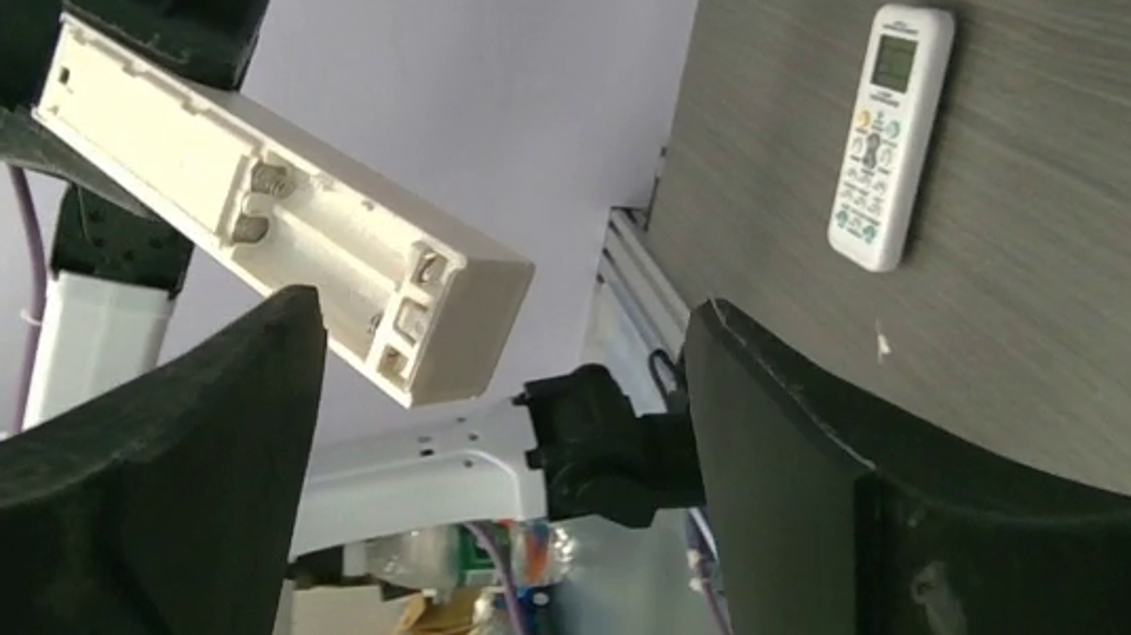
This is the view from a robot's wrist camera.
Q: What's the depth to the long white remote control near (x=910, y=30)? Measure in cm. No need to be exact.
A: Somewhere near 44 centimeters.
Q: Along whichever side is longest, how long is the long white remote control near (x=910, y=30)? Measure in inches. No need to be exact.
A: Looks like 5 inches.
